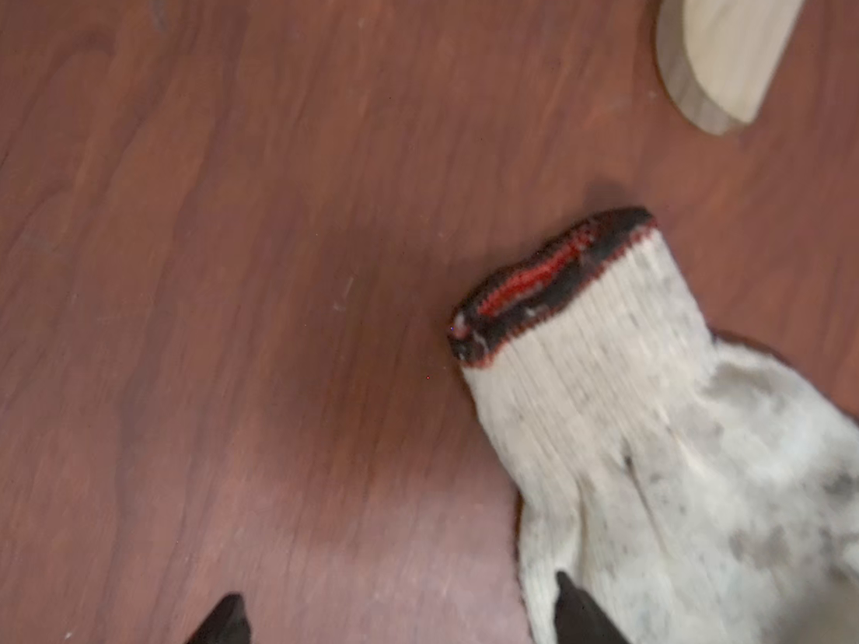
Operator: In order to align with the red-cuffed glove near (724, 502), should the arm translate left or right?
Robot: right
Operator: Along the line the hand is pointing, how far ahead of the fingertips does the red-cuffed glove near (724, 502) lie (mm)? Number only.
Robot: 42
